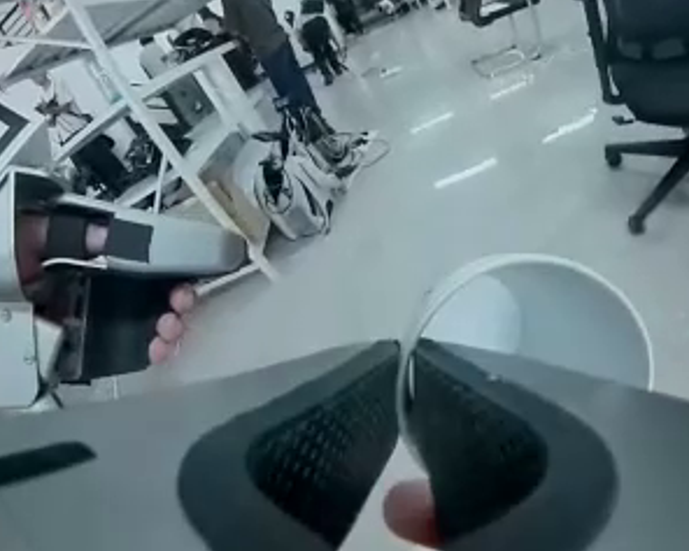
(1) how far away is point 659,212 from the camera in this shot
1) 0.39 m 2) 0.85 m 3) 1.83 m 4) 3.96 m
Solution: 2
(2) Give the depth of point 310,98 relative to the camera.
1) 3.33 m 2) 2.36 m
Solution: 2
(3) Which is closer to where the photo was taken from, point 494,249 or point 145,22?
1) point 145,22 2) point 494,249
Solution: 2
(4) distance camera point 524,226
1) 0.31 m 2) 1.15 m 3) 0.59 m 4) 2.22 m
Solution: 2
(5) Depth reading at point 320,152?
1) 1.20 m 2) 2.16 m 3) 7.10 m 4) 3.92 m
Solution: 2
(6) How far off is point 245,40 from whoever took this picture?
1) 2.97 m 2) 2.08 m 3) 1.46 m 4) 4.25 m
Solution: 2
